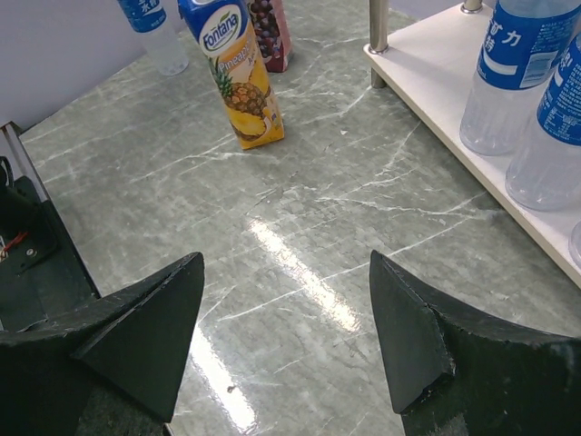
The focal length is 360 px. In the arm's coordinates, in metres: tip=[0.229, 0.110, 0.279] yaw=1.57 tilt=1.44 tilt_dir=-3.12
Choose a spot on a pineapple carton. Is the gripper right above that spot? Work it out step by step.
Pineapple carton: at (221, 24)
Spot straight below the gripper: (342, 369)
Gap right in the image ≈ -0.098 m
Gap up in the image ≈ 0.330 m
Image right, in the arm's axes = (cos(yaw), sin(yaw)) = (cos(1.57), sin(1.57)) = (0.001, 1.000)
Image up, in the arm's axes = (-sin(yaw), cos(yaw)) = (-1.000, 0.001)
Move = gap right × image right + gap up × image up = -0.098 × (0.001, 1.000) + 0.330 × (-1.000, 0.001) = (-0.330, -0.098) m
New position = tip + move = (0.229, 0.110) + (-0.330, -0.098) = (-0.101, 0.012) m
Length of the move = √((-0.330)² + (-0.098)²) = 0.344 m
Lined up (within 0.02 m)? 0.344 ≥ 0.02, so no
